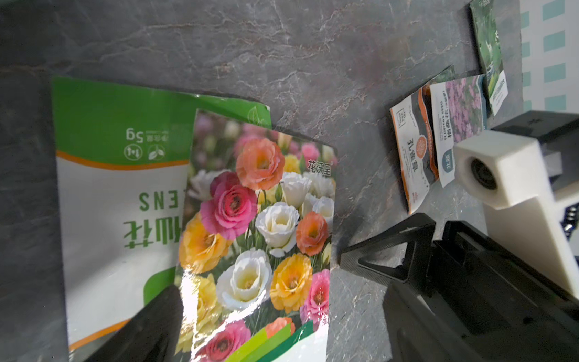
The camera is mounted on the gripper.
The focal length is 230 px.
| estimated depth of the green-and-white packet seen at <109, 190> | 0.105 metres |
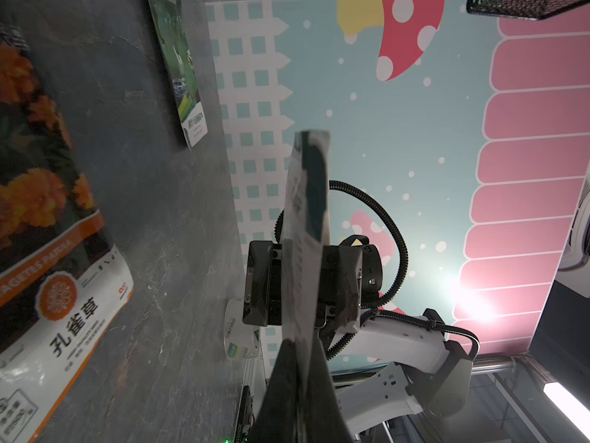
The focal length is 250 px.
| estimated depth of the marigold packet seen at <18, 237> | 0.120 metres |
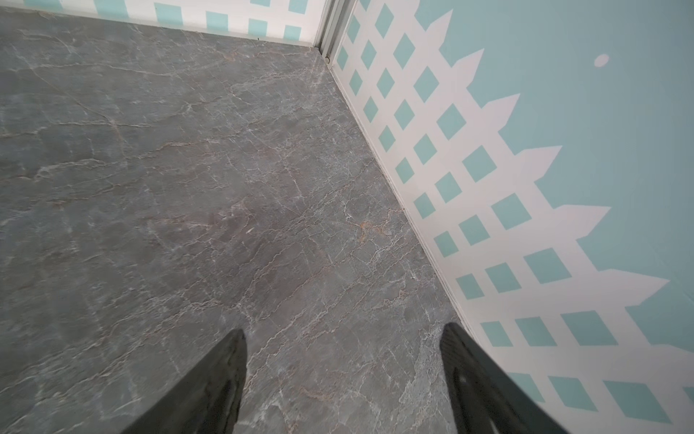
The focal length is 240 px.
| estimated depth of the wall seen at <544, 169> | 0.234 metres |
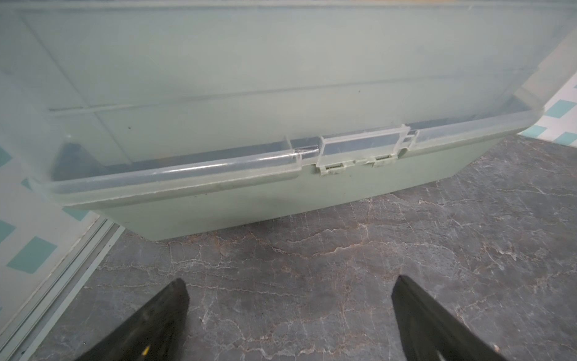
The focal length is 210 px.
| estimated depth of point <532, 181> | 0.308 metres |
